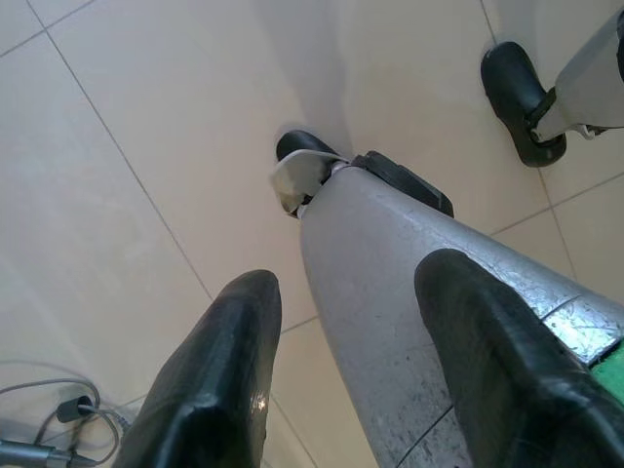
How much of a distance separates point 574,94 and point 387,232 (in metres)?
0.417

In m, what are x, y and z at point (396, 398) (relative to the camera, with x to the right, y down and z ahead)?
(0.022, 0.042, 0.102)

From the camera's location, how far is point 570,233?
678 millimetres

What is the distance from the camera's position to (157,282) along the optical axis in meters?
0.674

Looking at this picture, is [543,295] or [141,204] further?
[141,204]

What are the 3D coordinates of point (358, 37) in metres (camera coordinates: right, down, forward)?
(0.067, -0.291, 0.563)

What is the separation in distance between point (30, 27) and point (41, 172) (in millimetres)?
210

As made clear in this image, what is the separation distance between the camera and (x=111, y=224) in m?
0.643

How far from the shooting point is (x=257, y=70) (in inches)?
22.75

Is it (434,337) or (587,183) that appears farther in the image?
(587,183)

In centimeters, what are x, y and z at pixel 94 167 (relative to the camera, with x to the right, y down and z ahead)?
(-34.7, -11.3, 61.7)

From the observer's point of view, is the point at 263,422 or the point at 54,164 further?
the point at 54,164

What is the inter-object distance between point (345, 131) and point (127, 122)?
33.9cm

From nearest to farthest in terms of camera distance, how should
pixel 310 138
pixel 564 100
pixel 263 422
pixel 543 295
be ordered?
pixel 263 422
pixel 543 295
pixel 564 100
pixel 310 138

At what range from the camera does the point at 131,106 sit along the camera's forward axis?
594 mm

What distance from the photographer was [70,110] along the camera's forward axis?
0.594m

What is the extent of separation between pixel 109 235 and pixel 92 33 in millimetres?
308

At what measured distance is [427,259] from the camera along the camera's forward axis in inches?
3.87

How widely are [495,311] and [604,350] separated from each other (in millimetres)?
37

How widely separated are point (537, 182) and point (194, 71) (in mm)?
583

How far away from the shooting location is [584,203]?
2.170 ft

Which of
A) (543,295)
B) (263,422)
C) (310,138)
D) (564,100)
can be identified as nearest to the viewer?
(263,422)

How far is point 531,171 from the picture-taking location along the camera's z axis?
0.648 meters
